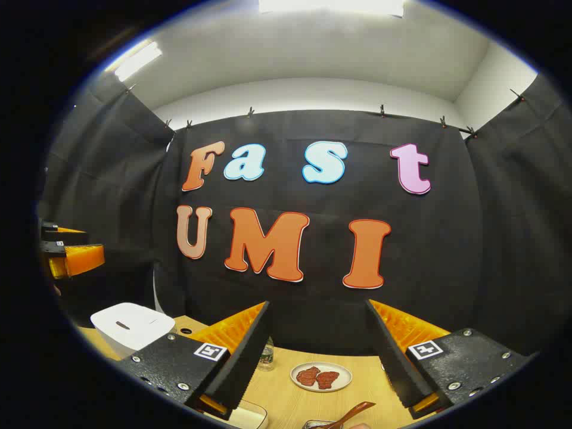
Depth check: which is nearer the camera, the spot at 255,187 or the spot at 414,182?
The spot at 414,182.

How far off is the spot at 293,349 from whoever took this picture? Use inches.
Approximately 24.7 inches.

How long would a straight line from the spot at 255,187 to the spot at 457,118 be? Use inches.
Approximately 66.6 inches.

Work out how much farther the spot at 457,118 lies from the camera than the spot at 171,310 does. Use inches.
Approximately 4.8 inches.

